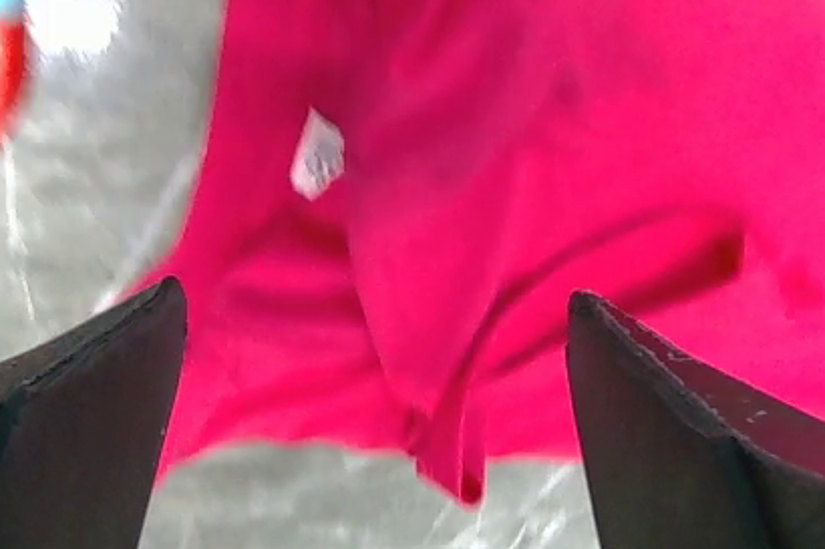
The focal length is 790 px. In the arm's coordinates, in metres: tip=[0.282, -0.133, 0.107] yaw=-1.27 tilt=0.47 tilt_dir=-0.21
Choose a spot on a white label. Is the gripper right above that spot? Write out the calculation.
White label: pixel (320, 151)
Where the gripper would land: (312, 129)
Gap right in the image ~ 0.003 m
Gap up in the image ~ -0.007 m
Image right, in the arm's axes = (cos(yaw), sin(yaw)) = (cos(-1.27), sin(-1.27)) = (0.296, -0.955)
Image up, in the arm's axes = (-sin(yaw), cos(yaw)) = (0.955, 0.296)
Move = gap right * image right + gap up * image up = 0.003 * (0.296, -0.955) + (-0.007) * (0.955, 0.296) = (-0.006, -0.005) m
Goal = tip + move = (0.282, -0.133) + (-0.006, -0.005) = (0.276, -0.138) m
Length of the move = sqrt((-0.006)**2 + (-0.005)**2) = 0.008 m
Lined up (within 0.02 m)? 0.008 < 0.02, so yes
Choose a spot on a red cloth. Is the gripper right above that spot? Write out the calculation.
Red cloth: pixel (580, 95)
Where the gripper would land: (312, 129)
Gap right in the image ~ 0.076 m
Gap up in the image ~ 0.010 m
Image right, in the arm's axes = (cos(yaw), sin(yaw)) = (cos(-1.27), sin(-1.27)) = (0.296, -0.955)
Image up, in the arm's axes = (-sin(yaw), cos(yaw)) = (0.955, 0.296)
Move = gap right * image right + gap up * image up = 0.076 * (0.296, -0.955) + 0.010 * (0.955, 0.296) = (0.032, -0.070) m
Goal = tip + move = (0.282, -0.133) + (0.032, -0.070) = (0.314, -0.203) m
Length of the move = sqrt(0.032**2 + (-0.070)**2) = 0.077 m
Lined up (within 0.02 m)? 0.077 >= 0.02, so no
